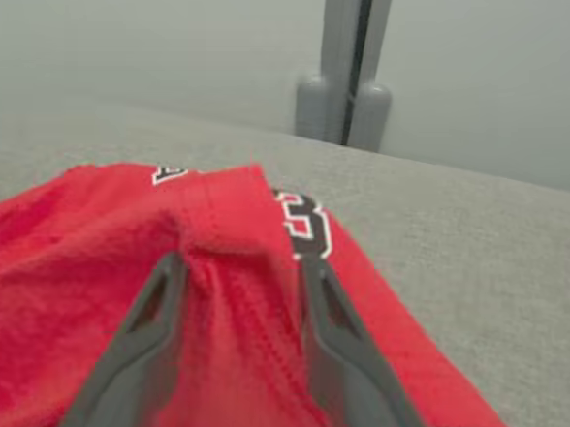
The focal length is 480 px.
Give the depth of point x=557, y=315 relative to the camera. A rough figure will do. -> I'd estimate 22 cm.
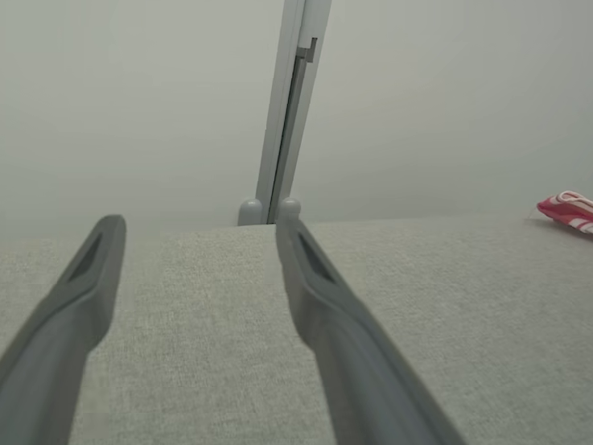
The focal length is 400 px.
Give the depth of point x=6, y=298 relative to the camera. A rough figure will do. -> I'd estimate 23 cm.
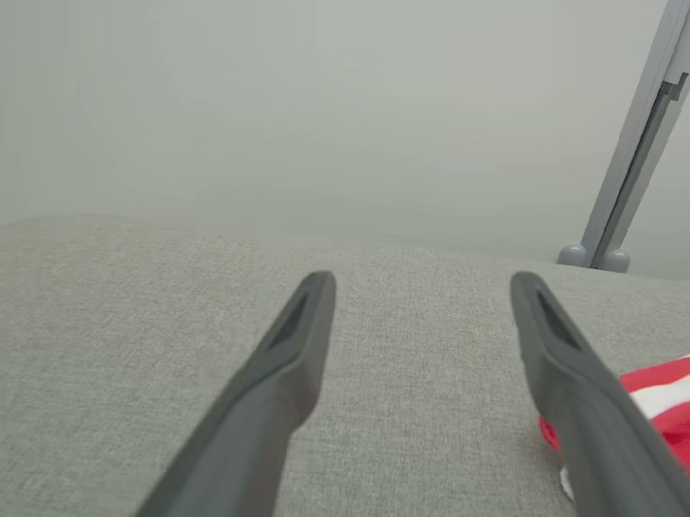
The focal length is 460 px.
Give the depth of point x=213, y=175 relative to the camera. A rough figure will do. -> I'd estimate 71 cm.
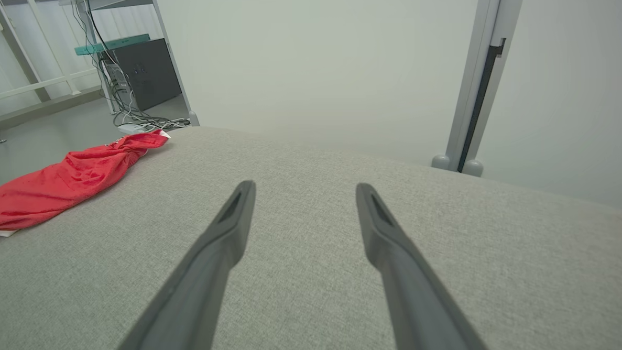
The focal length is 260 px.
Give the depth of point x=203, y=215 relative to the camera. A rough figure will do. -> I'd estimate 30 cm.
